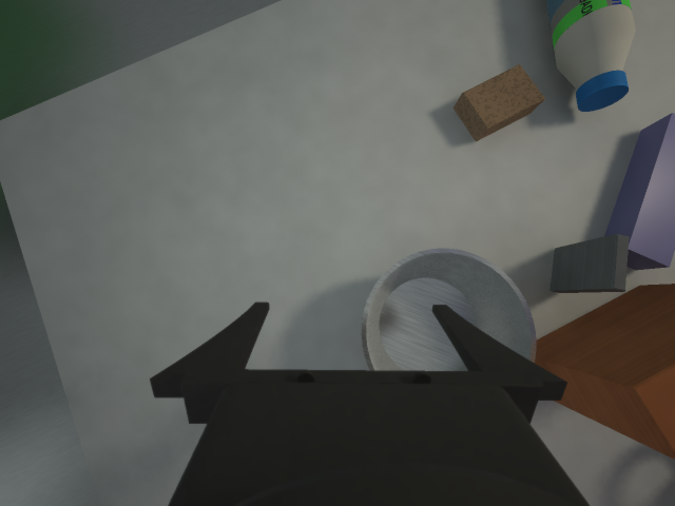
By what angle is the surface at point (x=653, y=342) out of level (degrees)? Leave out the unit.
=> 90
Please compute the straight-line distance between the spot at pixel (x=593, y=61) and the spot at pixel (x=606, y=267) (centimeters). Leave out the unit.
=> 16.8
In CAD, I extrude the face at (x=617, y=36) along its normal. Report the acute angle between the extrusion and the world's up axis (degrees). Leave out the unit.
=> 21
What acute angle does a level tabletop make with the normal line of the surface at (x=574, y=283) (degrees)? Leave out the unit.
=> 0
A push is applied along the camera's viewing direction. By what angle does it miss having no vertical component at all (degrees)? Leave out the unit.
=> 81
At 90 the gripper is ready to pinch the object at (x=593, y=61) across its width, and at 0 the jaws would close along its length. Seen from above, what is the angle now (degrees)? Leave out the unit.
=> 89
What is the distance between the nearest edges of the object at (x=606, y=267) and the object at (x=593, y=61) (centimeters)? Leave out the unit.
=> 12.0
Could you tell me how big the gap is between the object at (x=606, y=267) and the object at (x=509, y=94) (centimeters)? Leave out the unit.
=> 11.2
